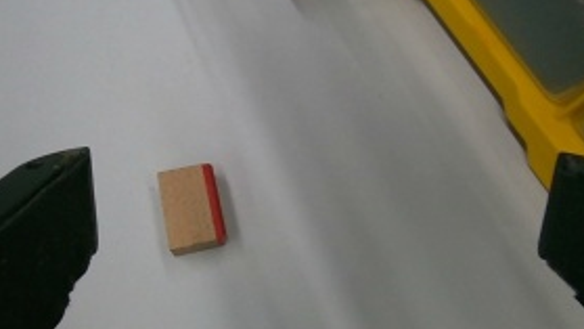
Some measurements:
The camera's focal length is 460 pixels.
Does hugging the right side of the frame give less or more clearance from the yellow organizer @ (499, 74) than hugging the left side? less
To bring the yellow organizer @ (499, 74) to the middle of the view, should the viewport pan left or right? right
